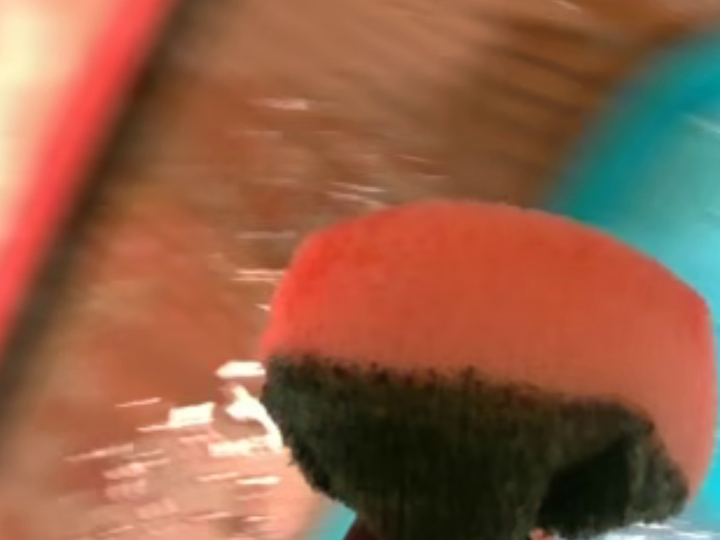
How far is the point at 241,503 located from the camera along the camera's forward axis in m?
0.24

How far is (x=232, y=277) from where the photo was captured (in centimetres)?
21.8

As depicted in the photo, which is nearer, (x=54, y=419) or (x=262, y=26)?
(x=262, y=26)

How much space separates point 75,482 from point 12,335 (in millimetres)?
53

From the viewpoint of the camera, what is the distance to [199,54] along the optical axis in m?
0.20

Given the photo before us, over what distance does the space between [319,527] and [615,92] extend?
15.1 cm

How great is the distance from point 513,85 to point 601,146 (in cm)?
2.6

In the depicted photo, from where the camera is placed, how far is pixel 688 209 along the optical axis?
17.1cm

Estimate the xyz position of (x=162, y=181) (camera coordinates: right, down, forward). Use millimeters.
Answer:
(-54, -25, 216)

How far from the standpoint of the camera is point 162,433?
0.785 ft

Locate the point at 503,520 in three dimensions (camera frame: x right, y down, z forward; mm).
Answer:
(12, 21, 65)

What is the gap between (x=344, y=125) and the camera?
196 mm

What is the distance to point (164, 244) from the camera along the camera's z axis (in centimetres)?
22.1

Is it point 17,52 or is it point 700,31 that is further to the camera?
point 17,52

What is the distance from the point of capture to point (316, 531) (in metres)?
0.23

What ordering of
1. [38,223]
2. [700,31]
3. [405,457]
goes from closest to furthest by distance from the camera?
[405,457] < [700,31] < [38,223]

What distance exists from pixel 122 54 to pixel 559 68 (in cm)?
11.0

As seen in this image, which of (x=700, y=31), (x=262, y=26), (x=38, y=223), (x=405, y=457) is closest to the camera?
(x=405, y=457)

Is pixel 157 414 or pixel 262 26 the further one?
pixel 157 414

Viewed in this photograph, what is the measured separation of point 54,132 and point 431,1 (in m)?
0.11

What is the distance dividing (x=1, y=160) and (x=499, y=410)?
0.641ft

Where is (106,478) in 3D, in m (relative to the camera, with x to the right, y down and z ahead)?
(-0.080, 0.066, 0.251)

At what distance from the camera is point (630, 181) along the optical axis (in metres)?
0.17
